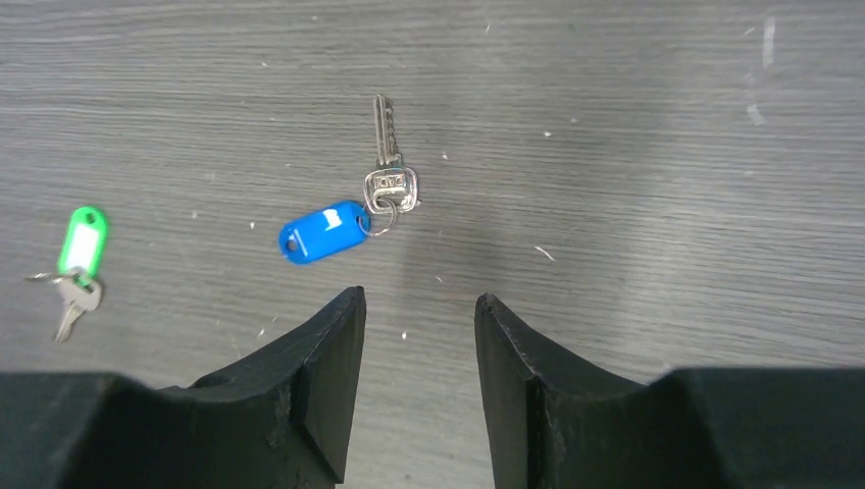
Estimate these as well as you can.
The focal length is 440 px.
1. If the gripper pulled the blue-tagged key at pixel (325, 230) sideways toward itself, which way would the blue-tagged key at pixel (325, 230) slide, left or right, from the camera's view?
right
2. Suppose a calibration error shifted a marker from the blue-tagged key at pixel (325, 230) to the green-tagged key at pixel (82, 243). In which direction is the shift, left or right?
left
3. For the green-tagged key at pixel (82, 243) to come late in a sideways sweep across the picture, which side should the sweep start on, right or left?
right
